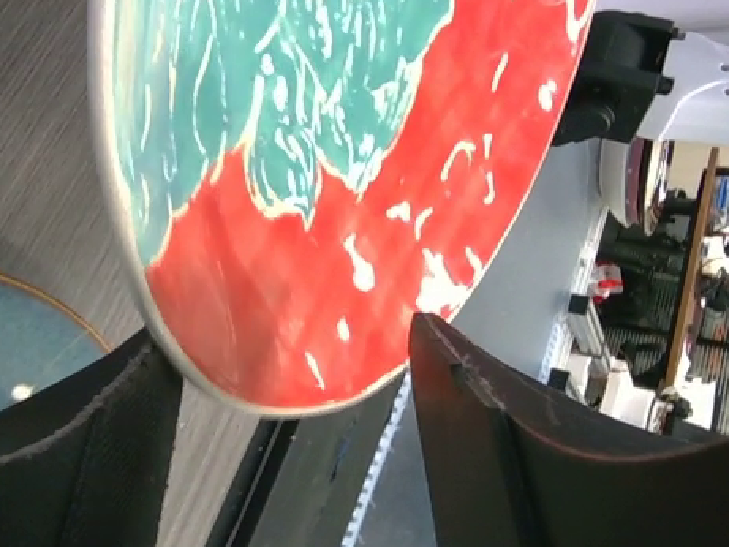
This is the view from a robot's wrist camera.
(1) Camera distance of the point at column 446, row 139, in centimetres?
Solution: roughly 20.6 centimetres
(2) Hey, which is nearer the camera, the point at column 312, row 482 or the point at column 332, row 37?
Solution: the point at column 332, row 37
(3) Is the point at column 101, row 419 or is the point at column 375, row 482 the farther one from the camera?
Solution: the point at column 375, row 482
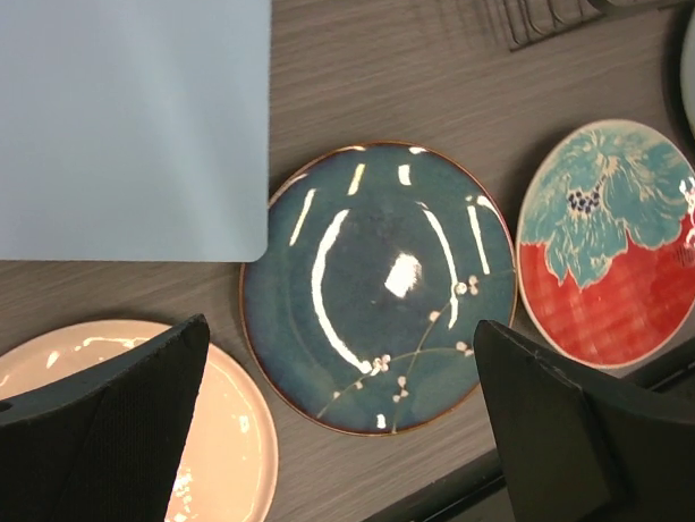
(4) Camera distance of the point at column 356, row 192, in centimetres?
Solution: roughly 32.3 centimetres
(5) Hey, which is nearer the camera, the point at column 522, row 188 or the point at column 175, row 98?
Solution: the point at column 175, row 98
(6) Is the point at column 264, row 338 or is the point at column 654, row 281 the farther one from the camera?
Solution: the point at column 654, row 281
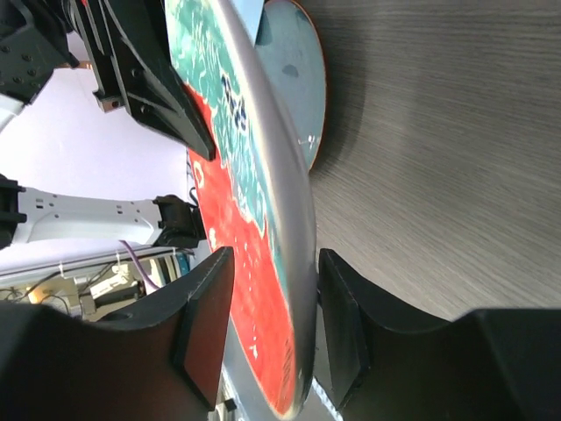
(7) Camera distance of the point at column 480, row 267, in centimetres?
Solution: roughly 23.6 centimetres
(8) Hey, which is nearer the camera, the point at column 494, row 228 or the point at column 399, row 201?
Solution: the point at column 494, row 228
(9) Is the point at column 396, row 283 or is the point at column 476, row 342 the farther one from the camera?
Solution: the point at column 396, row 283
